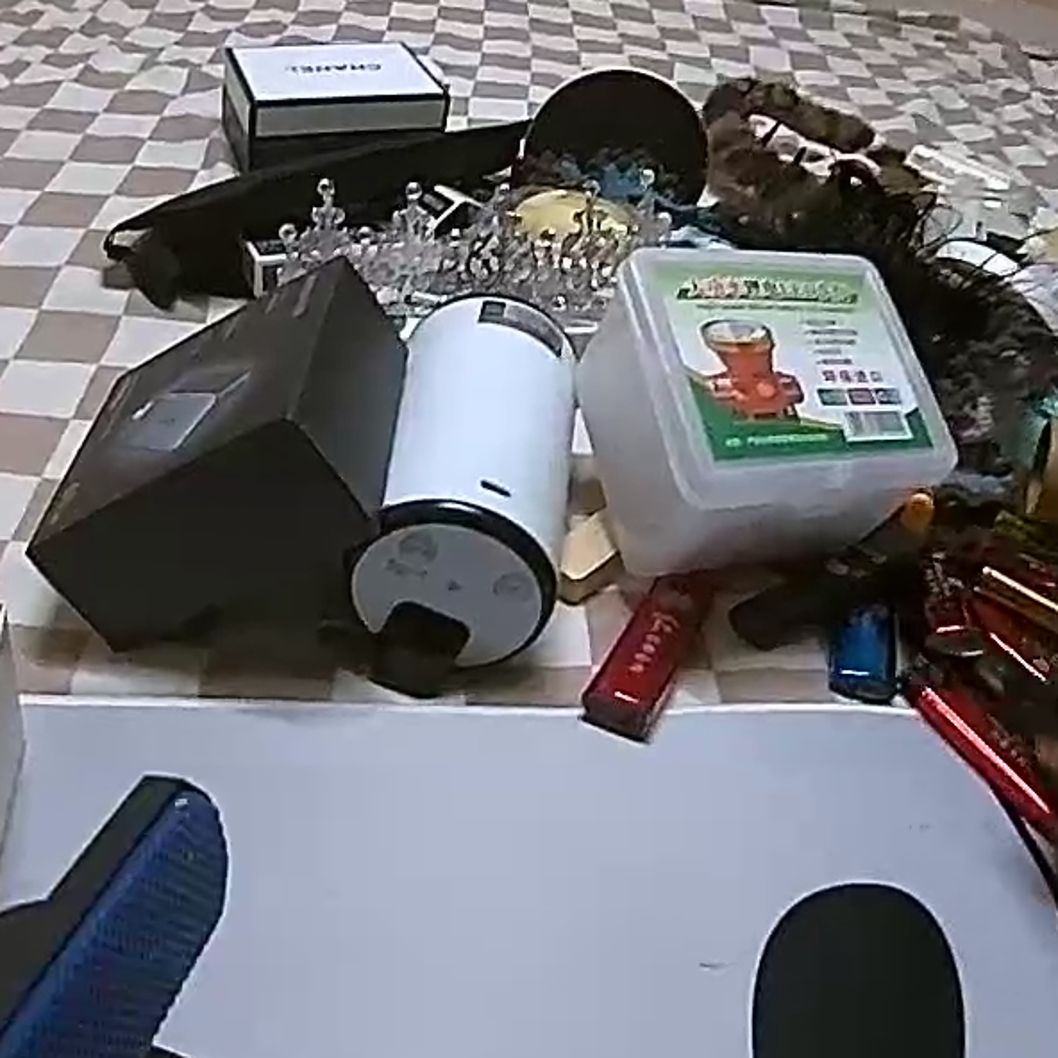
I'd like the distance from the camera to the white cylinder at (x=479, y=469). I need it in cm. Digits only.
31.0
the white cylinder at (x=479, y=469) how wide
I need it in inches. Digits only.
2.1
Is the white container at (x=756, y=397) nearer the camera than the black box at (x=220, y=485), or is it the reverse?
black box
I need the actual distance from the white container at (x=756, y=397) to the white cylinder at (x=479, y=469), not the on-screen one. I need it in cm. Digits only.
8.6
